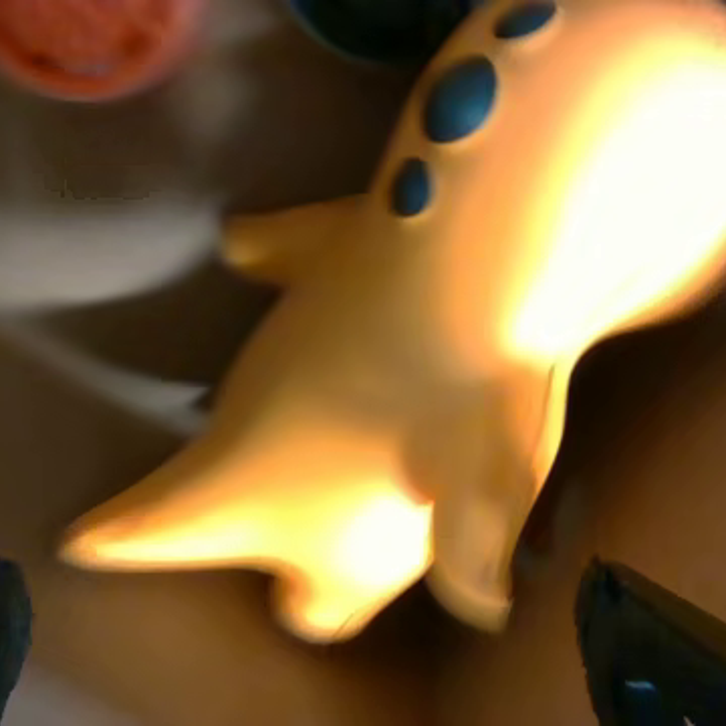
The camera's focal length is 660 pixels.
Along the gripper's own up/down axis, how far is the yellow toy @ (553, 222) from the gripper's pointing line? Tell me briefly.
Roughly 4.8cm up.
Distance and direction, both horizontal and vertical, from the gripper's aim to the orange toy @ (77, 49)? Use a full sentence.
Move 4.3cm to the left and 7.1cm up to align with the orange toy @ (77, 49).
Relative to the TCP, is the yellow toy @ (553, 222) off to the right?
Yes
